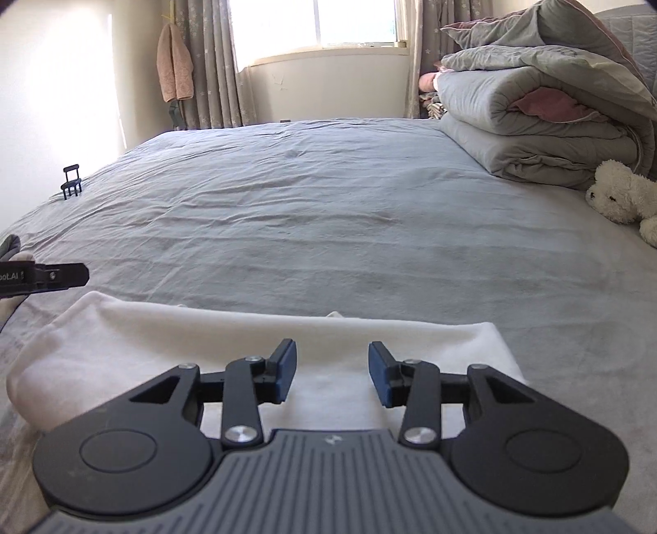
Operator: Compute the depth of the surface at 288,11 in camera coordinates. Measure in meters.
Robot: Close to 1.801 m.
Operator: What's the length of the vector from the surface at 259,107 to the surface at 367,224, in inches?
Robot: Around 94.1 in, point to point.
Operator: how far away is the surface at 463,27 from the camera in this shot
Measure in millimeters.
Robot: Looks like 725 mm.
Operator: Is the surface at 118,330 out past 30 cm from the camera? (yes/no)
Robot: No
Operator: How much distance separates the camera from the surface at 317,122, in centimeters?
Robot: Roughly 123.3 cm.
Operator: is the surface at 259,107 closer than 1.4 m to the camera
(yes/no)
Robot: No
